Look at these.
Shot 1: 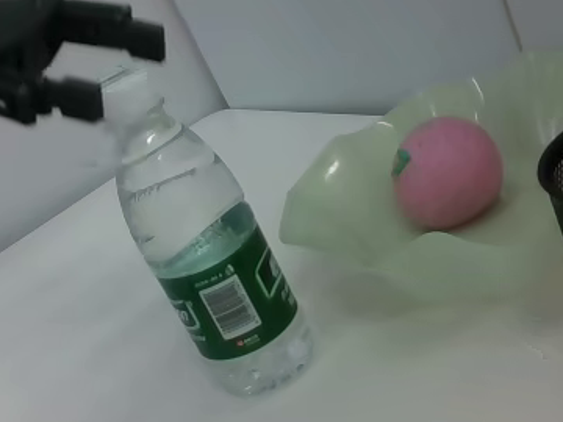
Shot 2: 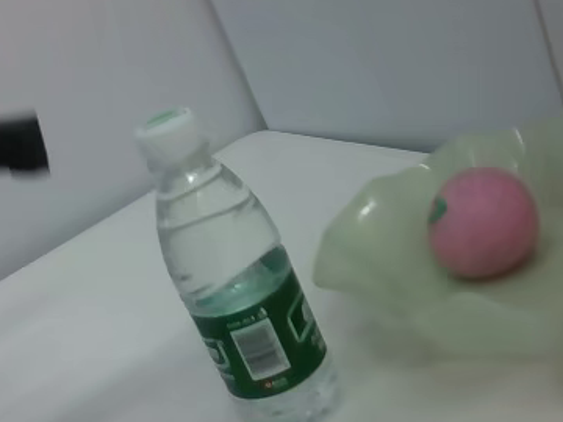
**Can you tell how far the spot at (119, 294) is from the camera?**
76.1 centimetres

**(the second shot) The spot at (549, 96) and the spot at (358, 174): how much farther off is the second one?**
15.3 centimetres

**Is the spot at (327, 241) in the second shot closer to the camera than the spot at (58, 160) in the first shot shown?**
Yes

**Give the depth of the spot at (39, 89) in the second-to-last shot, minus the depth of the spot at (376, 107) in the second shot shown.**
-35.7 centimetres

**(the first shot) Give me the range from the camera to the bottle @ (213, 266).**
46.1 centimetres

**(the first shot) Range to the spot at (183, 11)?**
94.4 centimetres

